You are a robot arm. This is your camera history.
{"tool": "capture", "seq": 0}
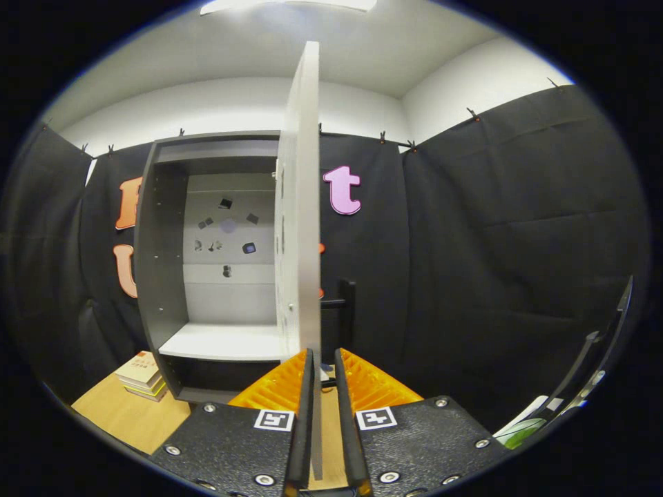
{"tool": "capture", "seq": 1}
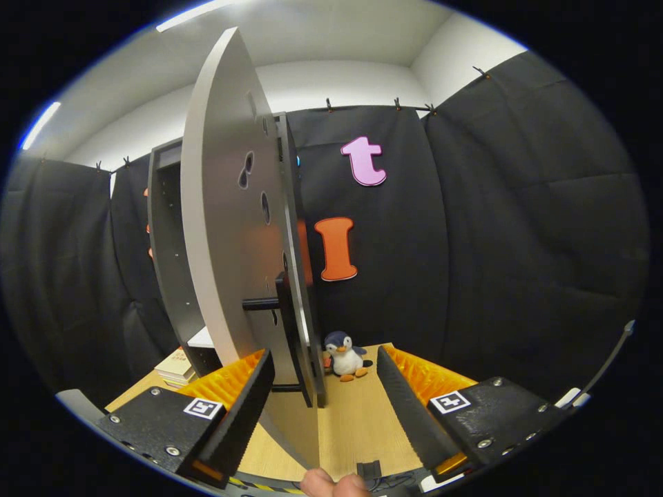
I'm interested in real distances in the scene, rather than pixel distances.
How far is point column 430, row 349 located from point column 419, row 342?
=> I'd say 100 mm.
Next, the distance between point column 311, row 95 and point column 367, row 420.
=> Looks like 1819 mm.
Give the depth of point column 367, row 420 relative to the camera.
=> Somewhere near 456 mm.
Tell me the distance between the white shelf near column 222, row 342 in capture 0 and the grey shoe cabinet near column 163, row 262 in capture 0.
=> They're about 313 mm apart.
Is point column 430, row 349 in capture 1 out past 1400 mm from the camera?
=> Nope
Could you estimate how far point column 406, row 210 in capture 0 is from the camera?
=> Roughly 1181 mm from the viewpoint.
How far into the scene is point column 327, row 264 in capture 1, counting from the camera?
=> It's roughly 1014 mm from the lens.
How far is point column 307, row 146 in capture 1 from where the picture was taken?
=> Roughly 981 mm from the viewpoint.
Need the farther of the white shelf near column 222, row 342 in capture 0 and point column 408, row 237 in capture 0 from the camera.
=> Point column 408, row 237 in capture 0 is deeper.
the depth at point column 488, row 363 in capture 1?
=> Close to 787 mm.
